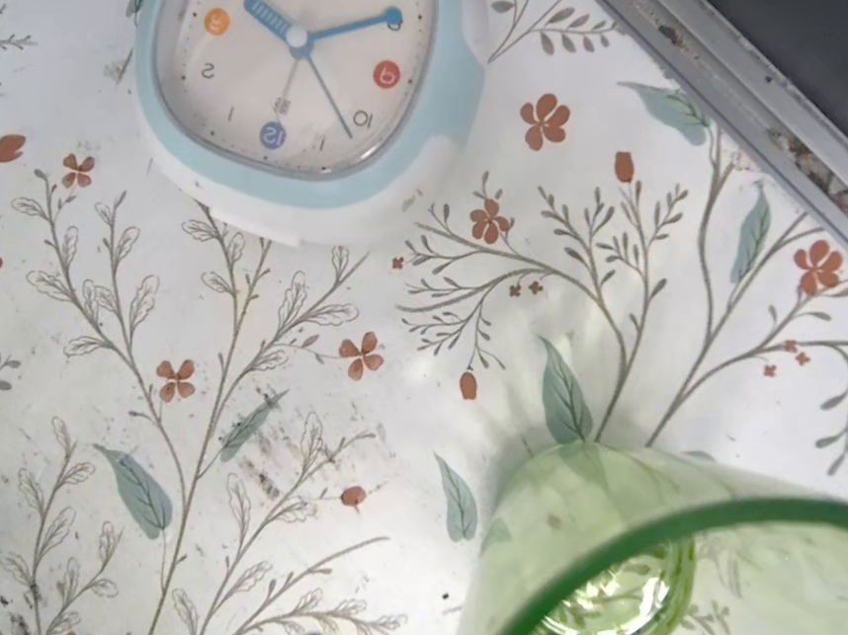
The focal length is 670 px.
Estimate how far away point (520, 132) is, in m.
0.22
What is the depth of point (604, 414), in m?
0.21
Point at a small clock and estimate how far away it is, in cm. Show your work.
Position in the image: (311, 22)
Opposite edges: (142, 5), (472, 118)
Apparent span = √((472 - 142)² + (118 - 5)²) = 349 px
Physical span ≈ 10.0 cm
Depth = focal length × physical span / apparent span = 670 × 10.0 / 349 = 19.2 cm
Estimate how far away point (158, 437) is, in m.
0.22
